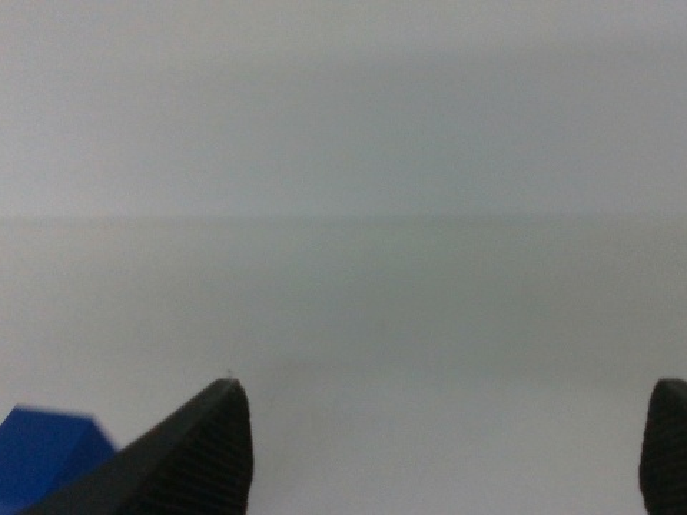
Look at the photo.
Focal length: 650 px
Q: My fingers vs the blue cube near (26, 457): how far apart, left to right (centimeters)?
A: left by 21.6
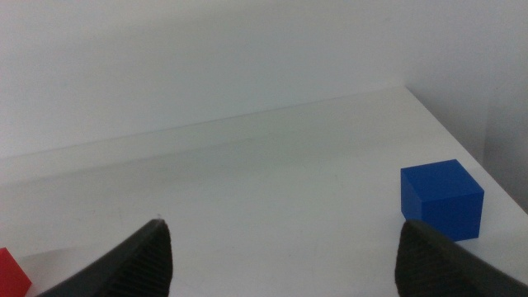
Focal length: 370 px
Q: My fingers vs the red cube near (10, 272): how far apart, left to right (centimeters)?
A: left by 24.4
